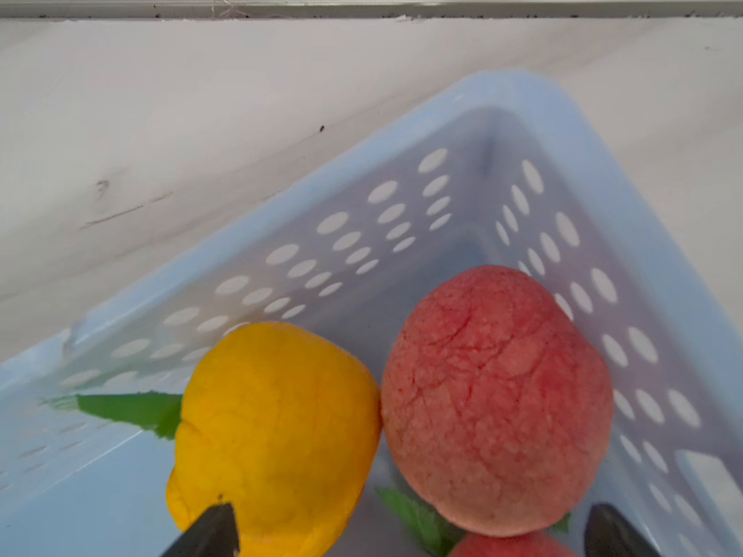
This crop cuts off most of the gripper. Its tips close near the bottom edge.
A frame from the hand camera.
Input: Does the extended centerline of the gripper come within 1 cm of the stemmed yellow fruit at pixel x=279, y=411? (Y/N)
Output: N.
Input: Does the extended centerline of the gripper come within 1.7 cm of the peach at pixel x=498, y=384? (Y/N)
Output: N.
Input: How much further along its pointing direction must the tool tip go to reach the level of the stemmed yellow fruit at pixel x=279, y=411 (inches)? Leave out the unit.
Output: 1.0
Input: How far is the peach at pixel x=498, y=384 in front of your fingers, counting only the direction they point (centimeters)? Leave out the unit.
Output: 2.3
